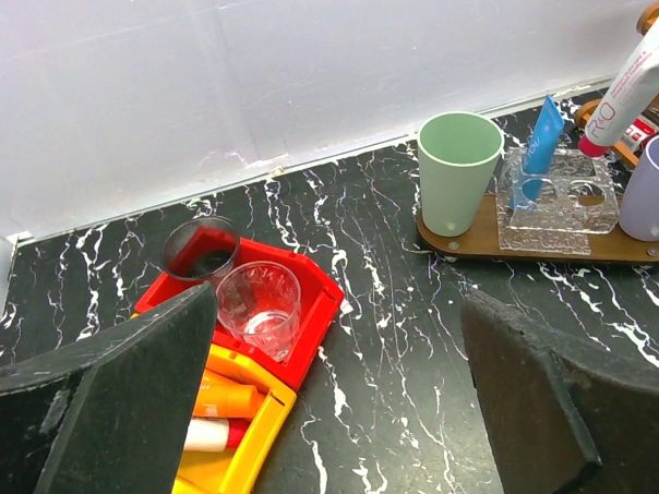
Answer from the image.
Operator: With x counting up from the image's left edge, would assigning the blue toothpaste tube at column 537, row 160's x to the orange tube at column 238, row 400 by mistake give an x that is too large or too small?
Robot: too large
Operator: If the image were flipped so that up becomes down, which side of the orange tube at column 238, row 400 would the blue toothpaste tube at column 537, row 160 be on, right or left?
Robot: right
